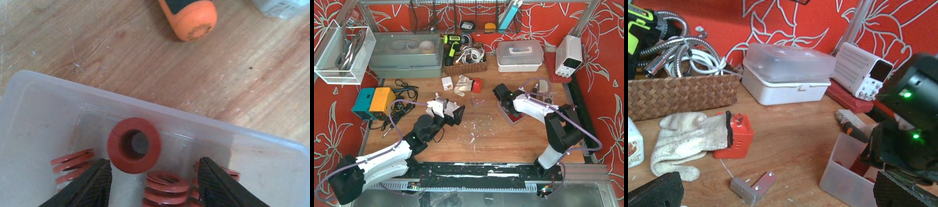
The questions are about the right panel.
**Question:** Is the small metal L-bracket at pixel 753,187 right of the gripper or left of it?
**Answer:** left

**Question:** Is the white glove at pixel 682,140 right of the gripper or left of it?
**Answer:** left

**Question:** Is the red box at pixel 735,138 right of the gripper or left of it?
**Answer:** left

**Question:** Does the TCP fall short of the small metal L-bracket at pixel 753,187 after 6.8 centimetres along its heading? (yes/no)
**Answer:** yes

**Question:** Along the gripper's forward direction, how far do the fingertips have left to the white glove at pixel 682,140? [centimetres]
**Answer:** 18.1

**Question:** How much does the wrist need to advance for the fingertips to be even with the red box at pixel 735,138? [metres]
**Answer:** 0.212

